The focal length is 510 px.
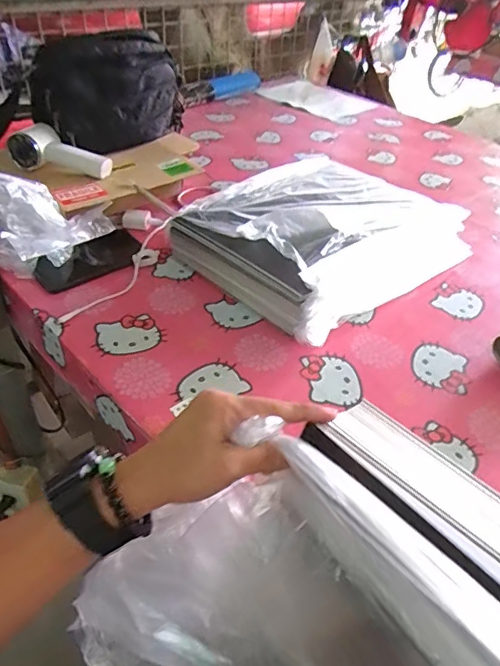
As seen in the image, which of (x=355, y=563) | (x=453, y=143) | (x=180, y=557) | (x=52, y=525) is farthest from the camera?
(x=453, y=143)

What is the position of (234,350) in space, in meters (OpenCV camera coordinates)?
(-0.019, 0.022, 0.651)

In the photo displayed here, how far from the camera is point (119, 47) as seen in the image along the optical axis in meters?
0.823

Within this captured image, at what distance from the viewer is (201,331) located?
2.208 ft

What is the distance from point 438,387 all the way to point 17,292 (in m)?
0.589

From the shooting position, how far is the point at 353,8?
1.699m

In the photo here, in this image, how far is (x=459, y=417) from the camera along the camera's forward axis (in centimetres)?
58.6

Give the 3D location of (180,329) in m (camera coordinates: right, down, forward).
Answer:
(-0.092, -0.005, 0.674)

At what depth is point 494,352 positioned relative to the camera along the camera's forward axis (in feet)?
2.120

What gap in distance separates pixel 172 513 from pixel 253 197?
22.47 inches

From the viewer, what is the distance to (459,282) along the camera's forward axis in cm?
80.0

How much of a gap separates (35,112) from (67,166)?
0.117 metres

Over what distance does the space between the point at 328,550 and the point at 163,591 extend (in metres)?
0.137

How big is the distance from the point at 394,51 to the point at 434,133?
0.756 m

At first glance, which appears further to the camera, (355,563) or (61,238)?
(61,238)

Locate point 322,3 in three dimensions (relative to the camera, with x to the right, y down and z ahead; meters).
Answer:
(0.235, -1.066, 1.643)

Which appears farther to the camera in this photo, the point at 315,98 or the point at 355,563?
the point at 315,98

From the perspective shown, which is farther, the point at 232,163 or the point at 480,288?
the point at 232,163

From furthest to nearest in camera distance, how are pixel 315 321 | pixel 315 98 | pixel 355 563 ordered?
pixel 315 98, pixel 315 321, pixel 355 563

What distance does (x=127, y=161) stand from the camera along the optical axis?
909 mm

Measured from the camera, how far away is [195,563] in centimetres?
34.1

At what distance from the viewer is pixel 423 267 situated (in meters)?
0.795

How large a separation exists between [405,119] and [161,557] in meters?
1.379
